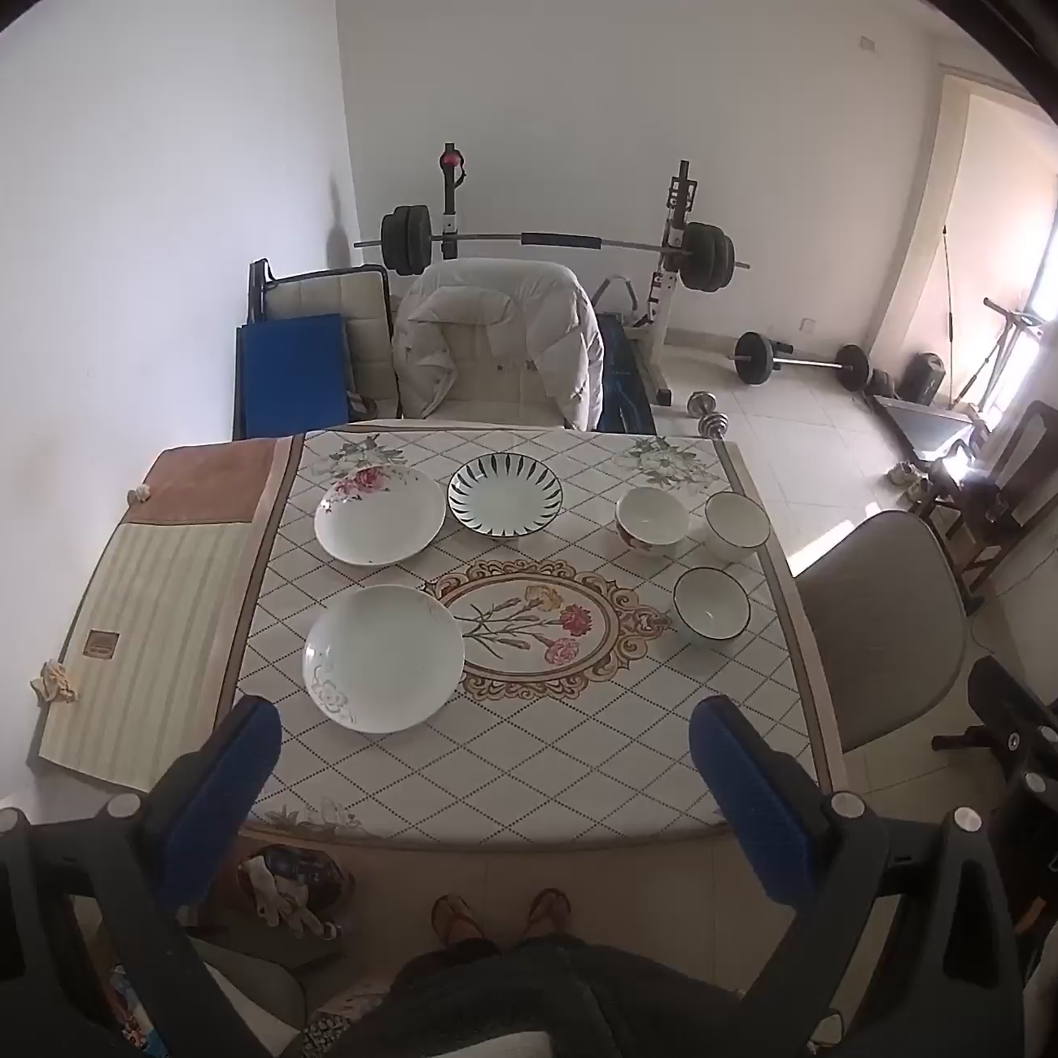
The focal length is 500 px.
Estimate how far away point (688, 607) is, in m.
0.62
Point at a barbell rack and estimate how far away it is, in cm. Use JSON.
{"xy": [552, 240], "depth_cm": 164.4}
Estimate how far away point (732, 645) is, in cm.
58.7
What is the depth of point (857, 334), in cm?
200.3
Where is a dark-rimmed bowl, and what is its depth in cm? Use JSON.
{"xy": [710, 605], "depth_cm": 62.3}
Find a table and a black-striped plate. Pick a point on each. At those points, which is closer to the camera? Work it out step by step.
Table: at (561, 772), depth ≈ 50.5 cm
Black-striped plate: at (505, 495), depth ≈ 74.6 cm
Depths: 50.5 < 74.6
Closer: table
